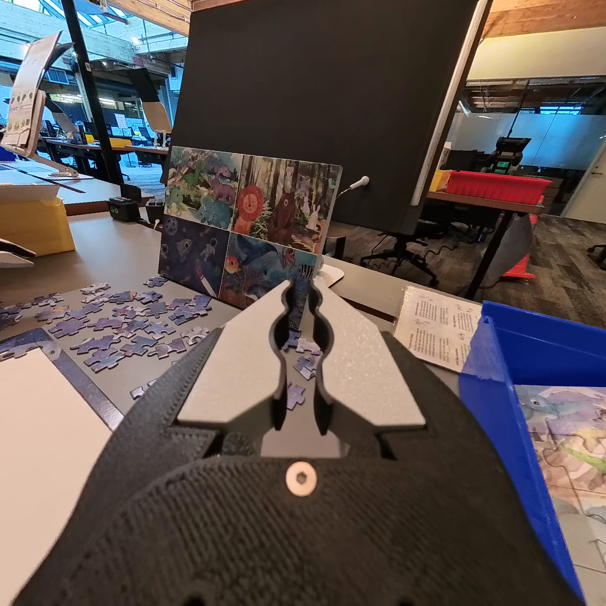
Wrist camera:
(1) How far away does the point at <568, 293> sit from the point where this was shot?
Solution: About 2.26 m
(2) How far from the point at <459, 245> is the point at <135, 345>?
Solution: About 3.75 m
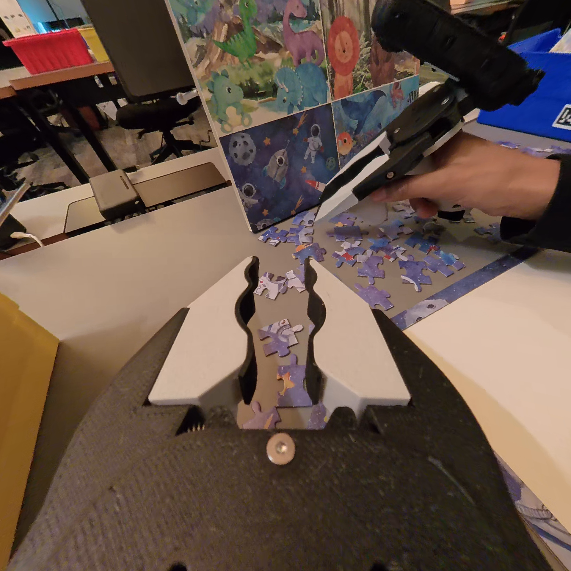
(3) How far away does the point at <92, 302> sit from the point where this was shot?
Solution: About 0.26 m
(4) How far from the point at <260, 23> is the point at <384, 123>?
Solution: About 0.20 m
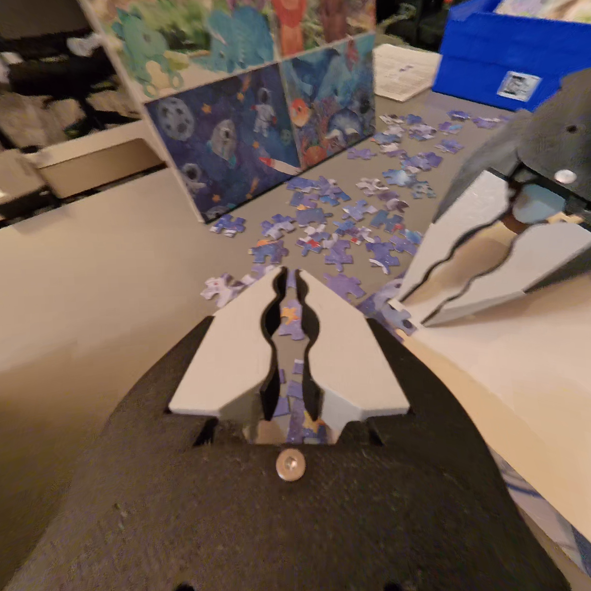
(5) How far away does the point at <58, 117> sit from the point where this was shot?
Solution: About 2.06 m
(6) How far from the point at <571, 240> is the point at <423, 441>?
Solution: About 0.16 m
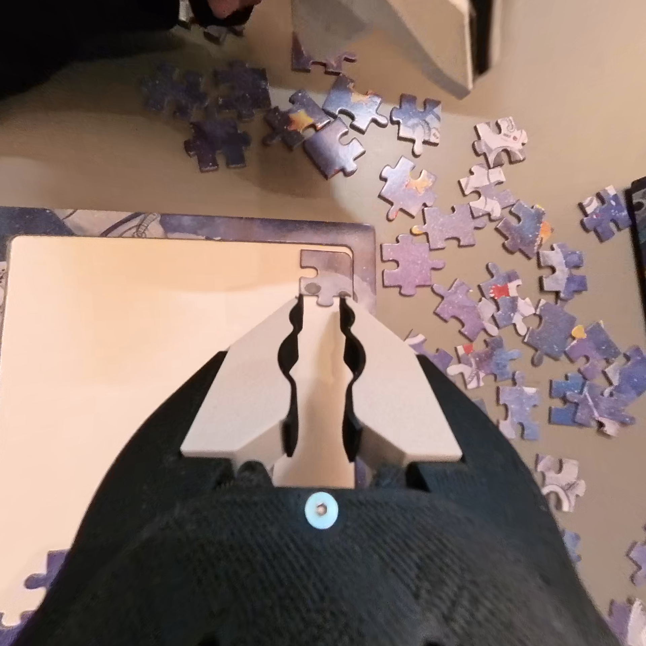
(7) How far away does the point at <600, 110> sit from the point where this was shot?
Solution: About 0.19 m
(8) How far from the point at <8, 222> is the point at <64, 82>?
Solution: About 0.09 m
